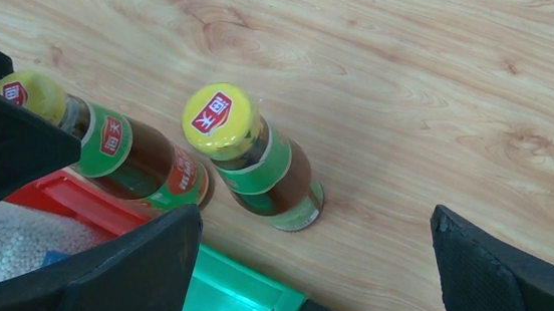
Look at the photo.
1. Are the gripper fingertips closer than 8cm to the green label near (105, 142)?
no
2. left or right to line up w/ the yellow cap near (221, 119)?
left
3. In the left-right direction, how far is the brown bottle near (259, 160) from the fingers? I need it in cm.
3cm to the left
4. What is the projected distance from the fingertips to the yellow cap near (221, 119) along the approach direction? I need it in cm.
approximately 5cm
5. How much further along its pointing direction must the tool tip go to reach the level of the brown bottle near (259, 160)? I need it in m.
approximately 0.05m
